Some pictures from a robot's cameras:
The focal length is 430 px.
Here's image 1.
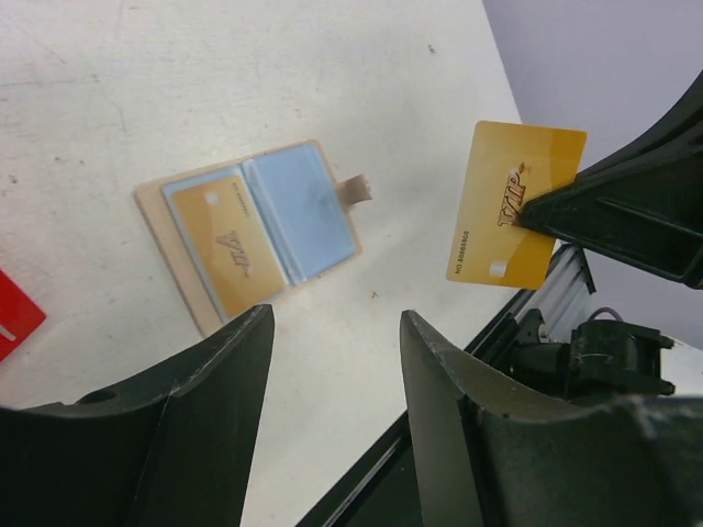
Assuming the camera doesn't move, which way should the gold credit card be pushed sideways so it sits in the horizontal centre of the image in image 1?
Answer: right
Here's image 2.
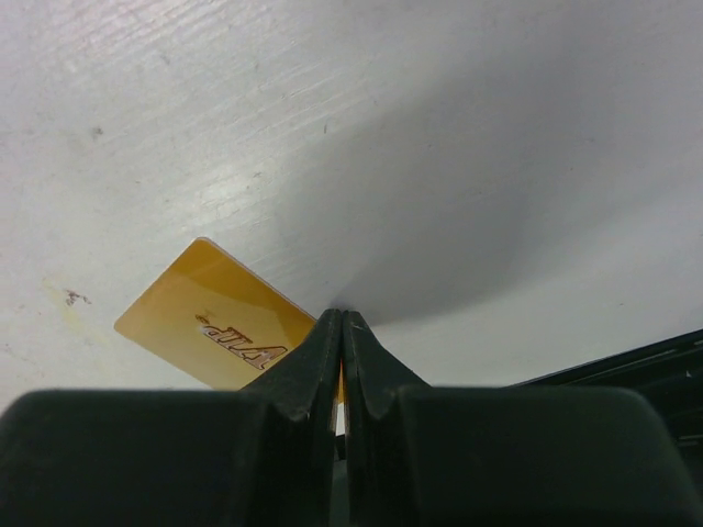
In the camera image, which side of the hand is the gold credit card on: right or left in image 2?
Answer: left
